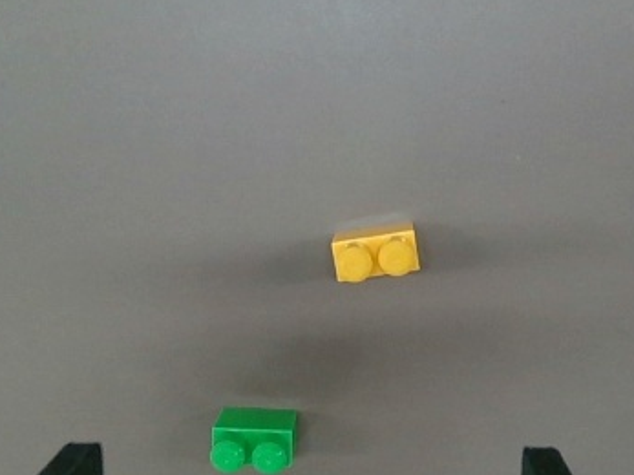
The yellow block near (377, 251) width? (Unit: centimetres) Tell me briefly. In reality, the yellow block near (377, 251) is 3.5 centimetres wide.
